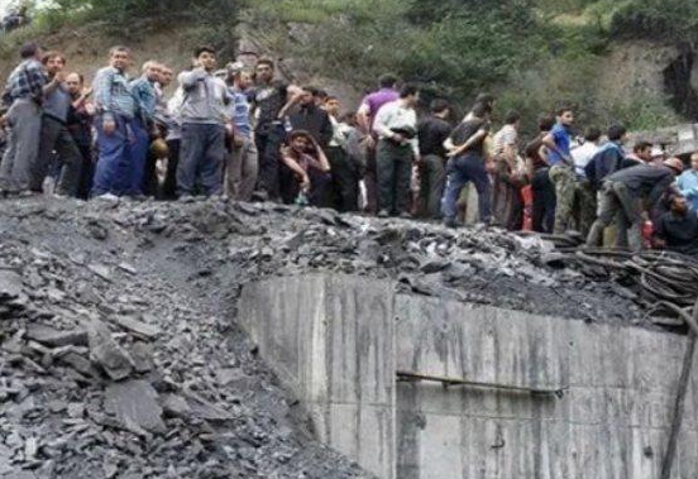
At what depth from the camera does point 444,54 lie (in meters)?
25.9

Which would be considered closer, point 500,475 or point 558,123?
point 500,475

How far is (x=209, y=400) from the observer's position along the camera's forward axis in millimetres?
8303

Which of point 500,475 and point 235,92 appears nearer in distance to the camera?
point 500,475

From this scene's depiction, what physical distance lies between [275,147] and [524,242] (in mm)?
2876

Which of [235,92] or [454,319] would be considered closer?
[454,319]

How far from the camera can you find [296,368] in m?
9.00

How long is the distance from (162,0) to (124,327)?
18338 mm

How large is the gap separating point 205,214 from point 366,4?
56.0 feet

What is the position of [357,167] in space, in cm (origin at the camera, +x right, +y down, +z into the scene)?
(9, -83, 1407)

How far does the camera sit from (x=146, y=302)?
372 inches

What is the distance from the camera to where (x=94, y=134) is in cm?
1240

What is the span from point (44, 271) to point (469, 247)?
4445 millimetres

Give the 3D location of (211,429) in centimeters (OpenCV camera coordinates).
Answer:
(-87, 120, 783)

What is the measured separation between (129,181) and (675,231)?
5902 mm

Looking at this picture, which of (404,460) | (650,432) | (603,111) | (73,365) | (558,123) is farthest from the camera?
(603,111)

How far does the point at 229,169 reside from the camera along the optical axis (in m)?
12.8

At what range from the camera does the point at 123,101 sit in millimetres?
11708

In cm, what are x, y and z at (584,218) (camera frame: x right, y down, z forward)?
(267, -24, 1381)

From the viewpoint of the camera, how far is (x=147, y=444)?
7410 millimetres

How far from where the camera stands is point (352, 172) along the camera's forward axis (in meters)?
14.1

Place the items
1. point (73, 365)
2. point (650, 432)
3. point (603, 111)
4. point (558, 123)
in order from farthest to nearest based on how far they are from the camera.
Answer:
point (603, 111), point (558, 123), point (650, 432), point (73, 365)

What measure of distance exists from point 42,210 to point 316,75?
1409cm
